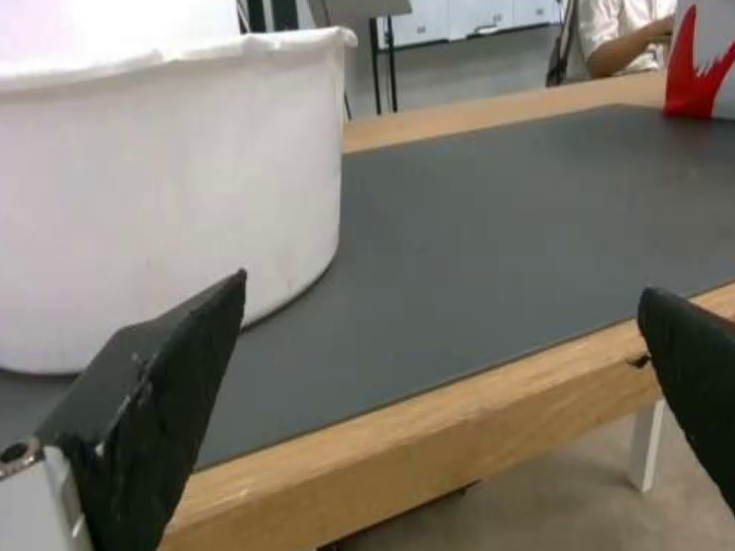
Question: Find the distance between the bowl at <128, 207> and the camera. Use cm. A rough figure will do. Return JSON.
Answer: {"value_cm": 20}

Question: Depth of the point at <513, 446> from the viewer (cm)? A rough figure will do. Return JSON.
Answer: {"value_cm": 18}

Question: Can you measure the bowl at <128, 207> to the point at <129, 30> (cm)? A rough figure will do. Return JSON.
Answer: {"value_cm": 61}

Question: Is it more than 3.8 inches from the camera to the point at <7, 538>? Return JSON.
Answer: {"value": false}

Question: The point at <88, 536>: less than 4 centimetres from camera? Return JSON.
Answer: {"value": false}

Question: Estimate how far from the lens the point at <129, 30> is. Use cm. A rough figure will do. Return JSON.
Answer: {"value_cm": 70}

